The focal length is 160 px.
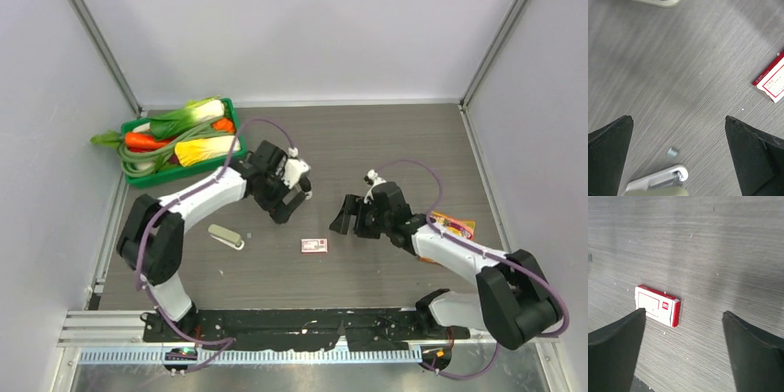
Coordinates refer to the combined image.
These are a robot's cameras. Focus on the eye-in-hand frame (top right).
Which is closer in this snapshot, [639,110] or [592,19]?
[592,19]

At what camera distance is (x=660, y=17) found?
0.556ft

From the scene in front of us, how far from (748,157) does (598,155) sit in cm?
8.8

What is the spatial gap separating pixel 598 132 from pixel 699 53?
0.134m

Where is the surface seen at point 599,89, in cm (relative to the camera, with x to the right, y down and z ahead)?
(-10.8, -1.1, 19.6)

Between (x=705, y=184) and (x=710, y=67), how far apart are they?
0.200 meters

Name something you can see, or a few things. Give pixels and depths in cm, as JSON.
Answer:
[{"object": "staples", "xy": [672, 152], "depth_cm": 24.1}]

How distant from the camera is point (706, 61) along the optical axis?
19.0 cm

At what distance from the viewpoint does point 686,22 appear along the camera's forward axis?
0.173 meters

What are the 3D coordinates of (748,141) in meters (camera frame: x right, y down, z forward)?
(0.038, 0.027, 0.099)

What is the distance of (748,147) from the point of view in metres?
0.100

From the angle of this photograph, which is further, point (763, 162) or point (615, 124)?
point (615, 124)

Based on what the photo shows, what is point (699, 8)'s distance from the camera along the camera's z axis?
169 millimetres

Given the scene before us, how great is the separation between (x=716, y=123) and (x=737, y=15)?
0.135 m

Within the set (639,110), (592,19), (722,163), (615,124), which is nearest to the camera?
(615,124)

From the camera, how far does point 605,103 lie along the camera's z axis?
204 mm

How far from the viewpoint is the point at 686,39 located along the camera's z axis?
18.0 cm

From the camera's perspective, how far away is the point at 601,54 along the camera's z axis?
18.1 centimetres
